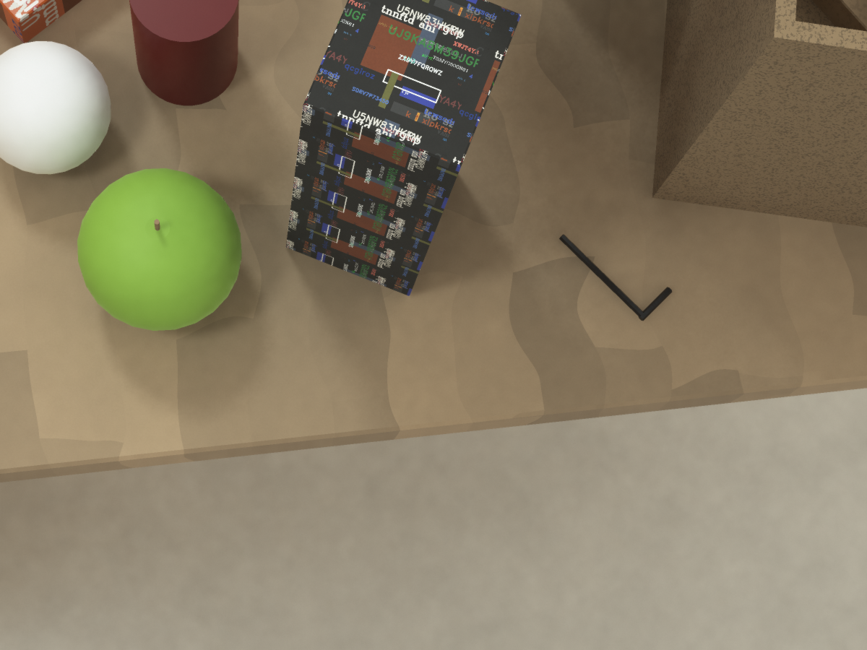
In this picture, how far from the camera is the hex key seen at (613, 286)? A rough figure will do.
about 94 centimetres
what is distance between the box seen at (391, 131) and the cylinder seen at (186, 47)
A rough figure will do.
about 18 centimetres
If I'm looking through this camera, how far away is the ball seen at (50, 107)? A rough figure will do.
about 87 centimetres
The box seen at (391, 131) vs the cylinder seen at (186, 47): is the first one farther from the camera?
nope
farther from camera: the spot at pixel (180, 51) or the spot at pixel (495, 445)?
the spot at pixel (495, 445)
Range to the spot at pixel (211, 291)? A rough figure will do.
about 86 centimetres
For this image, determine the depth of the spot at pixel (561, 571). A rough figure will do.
about 182 centimetres
